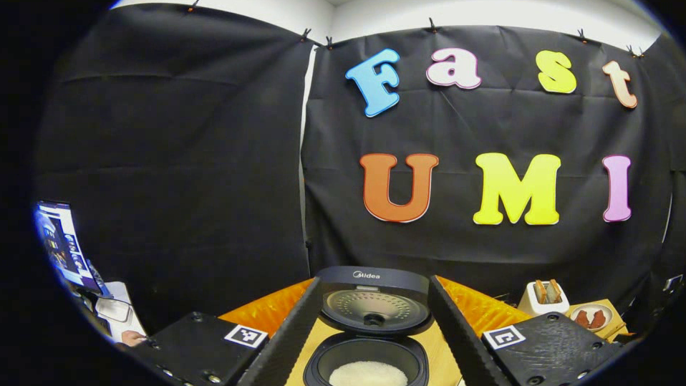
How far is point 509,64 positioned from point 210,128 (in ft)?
3.885

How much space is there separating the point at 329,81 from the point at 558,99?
1016 mm

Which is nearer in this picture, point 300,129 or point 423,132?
point 423,132

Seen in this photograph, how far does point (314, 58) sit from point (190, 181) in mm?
880

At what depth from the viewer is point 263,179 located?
90.5cm

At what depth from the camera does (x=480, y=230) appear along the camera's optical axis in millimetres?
690

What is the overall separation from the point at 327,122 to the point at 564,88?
105.4 centimetres

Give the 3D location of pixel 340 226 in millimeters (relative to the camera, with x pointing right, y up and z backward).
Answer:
(-13, -162, -960)

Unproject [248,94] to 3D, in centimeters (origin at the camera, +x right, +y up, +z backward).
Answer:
(-40.7, 44.2, -80.5)

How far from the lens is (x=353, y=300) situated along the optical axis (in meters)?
0.338

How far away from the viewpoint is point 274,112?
903 mm

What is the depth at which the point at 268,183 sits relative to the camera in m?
0.923

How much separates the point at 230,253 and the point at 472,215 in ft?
3.056

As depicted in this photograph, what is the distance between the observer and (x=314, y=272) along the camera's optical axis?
108.2 centimetres

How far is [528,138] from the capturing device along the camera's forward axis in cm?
59.1

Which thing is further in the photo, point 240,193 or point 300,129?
point 300,129

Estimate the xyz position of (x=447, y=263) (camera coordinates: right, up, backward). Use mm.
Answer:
(375, -305, -743)

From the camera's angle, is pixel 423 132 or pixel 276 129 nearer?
pixel 423 132

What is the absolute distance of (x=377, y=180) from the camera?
885mm

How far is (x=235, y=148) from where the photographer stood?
806mm

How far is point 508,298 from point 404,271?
699 millimetres
